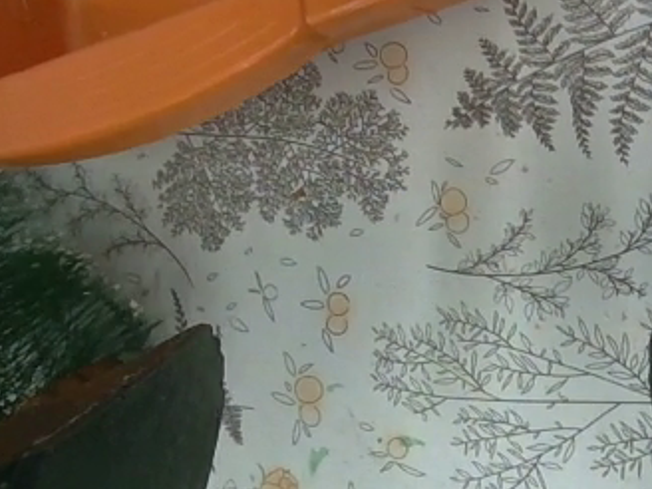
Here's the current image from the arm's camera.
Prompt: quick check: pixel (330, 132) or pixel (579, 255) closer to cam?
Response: pixel (579, 255)

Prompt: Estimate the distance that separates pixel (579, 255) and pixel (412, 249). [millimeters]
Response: around 62 millimetres

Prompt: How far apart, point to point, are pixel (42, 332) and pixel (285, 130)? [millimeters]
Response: around 128 millimetres

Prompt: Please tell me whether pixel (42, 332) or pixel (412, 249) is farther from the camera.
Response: pixel (42, 332)

